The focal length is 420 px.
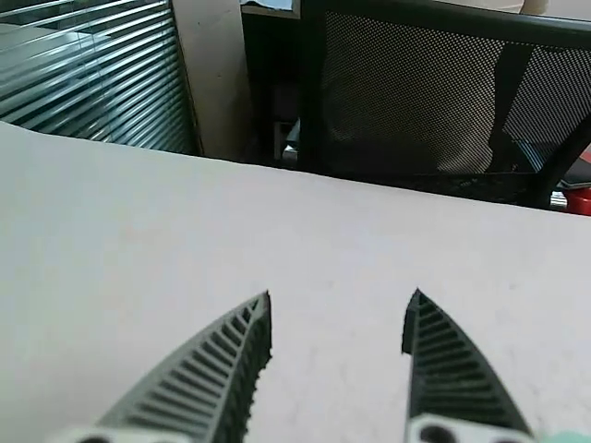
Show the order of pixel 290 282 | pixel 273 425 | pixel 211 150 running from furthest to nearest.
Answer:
pixel 211 150 > pixel 290 282 > pixel 273 425

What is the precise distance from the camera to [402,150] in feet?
2.297

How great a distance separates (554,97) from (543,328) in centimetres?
42.3

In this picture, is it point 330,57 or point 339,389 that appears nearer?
point 339,389

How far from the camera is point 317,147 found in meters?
0.737

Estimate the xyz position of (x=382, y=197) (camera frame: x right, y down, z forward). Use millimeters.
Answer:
(90, -27, 436)

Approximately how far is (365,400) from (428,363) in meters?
0.178

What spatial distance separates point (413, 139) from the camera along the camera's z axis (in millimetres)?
679

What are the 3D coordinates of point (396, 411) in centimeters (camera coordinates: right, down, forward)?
(6.1, 11.4, 25.4)

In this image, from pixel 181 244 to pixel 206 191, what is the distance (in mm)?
87

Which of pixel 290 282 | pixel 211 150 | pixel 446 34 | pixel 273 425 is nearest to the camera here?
pixel 273 425

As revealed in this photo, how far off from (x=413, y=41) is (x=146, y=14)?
24.89 inches

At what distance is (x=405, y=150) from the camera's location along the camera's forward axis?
2.291 feet

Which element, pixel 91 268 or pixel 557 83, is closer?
pixel 91 268

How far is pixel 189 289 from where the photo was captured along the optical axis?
33.3 centimetres

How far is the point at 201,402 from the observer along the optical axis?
0.086 meters

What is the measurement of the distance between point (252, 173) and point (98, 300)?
216 millimetres

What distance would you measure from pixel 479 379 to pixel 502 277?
0.938ft

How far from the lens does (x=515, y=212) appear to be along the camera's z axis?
41.5 centimetres

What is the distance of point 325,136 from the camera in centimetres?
71.6

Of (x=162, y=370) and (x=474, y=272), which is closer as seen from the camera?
(x=162, y=370)

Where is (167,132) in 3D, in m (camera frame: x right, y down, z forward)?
(-0.332, -0.236, 1.074)

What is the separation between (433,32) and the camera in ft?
1.817
